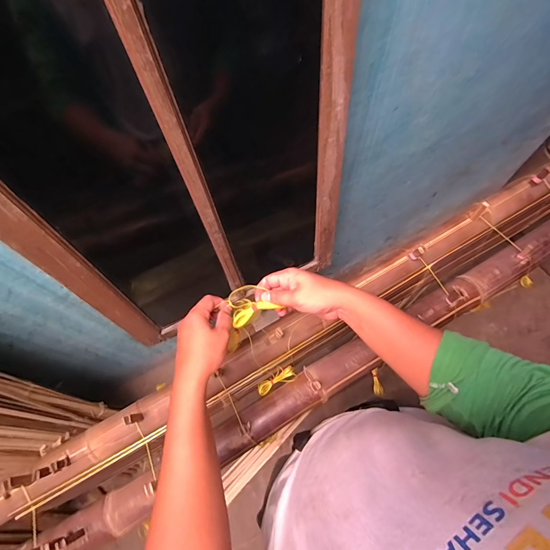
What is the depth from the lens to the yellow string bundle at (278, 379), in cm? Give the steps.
Edge pixels: (257, 391), (294, 370)
True span across the view ≈ 8.5 cm
Span in the image = √((294 − 257)² + (391 − 370)²) = 43 px
Focal length ≈ 320 px
Distance = focal length × true span / span in the image = 320 × 8.5 / 43 = 63.3 cm
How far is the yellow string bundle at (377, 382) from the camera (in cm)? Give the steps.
Edge pixels: (373, 369), (380, 397)
True span across the view ≈ 6.4 cm
Span in the image = √((380 − 373)² + (397 − 369)²) = 29 px
Distance = focal length × true span / span in the image = 320 × 6.4 / 29 = 70.6 cm
